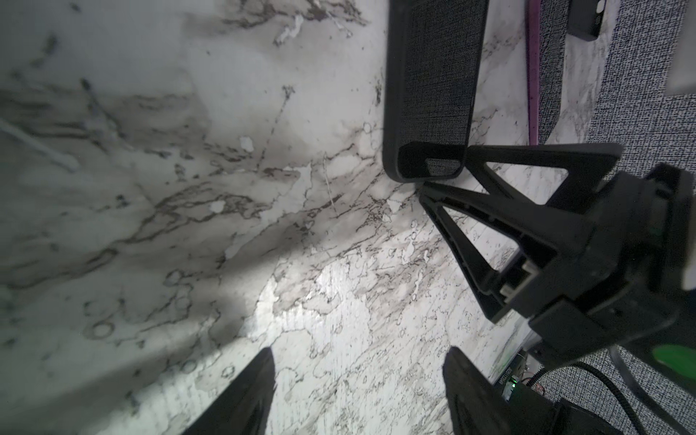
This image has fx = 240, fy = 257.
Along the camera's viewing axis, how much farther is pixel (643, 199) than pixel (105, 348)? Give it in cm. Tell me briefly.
About 2.9 centimetres further away.
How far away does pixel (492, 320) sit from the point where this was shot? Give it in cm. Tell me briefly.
Pixel (492, 320) sits about 13.3 centimetres away.
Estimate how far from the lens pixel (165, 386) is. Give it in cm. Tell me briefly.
Approximately 8.9 centimetres.
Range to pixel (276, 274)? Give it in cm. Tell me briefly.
Looks like 10.8 centimetres.
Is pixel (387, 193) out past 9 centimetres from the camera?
yes
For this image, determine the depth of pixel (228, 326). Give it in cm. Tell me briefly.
Approximately 9.9 centimetres.
